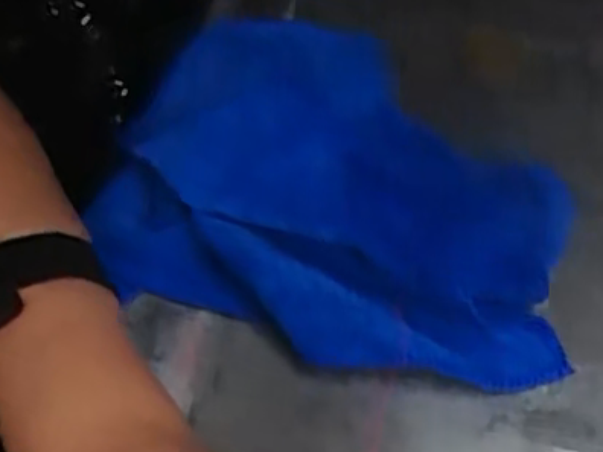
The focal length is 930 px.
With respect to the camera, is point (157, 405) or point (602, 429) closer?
point (157, 405)

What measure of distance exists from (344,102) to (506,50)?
126mm

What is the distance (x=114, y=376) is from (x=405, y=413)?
15.1 cm

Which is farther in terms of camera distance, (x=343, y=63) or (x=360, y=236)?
(x=343, y=63)

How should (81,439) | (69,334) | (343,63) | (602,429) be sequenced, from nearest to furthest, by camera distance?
(81,439) → (69,334) → (602,429) → (343,63)

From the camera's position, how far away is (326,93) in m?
0.42

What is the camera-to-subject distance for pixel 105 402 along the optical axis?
278 millimetres

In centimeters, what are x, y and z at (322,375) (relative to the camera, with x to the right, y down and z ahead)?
(0.9, 6.4, 40.1)

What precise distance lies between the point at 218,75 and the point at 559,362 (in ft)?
0.68

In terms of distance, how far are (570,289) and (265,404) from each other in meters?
0.15

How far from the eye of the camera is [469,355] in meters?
0.39

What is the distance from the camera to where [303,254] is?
1.319ft

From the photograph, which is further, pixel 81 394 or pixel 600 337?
pixel 600 337

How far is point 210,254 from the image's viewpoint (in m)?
0.40

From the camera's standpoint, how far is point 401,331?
385 millimetres

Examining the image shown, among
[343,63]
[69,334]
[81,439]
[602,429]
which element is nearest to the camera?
[81,439]

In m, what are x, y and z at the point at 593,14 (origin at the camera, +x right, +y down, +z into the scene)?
(0.159, -0.116, 0.500)

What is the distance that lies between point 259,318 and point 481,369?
0.320ft

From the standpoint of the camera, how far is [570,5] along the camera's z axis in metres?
0.50

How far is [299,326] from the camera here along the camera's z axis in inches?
15.24

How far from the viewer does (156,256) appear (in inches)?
16.37

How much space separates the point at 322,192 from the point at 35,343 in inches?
5.70

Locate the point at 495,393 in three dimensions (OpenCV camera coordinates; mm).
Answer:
(83, 71, 393)
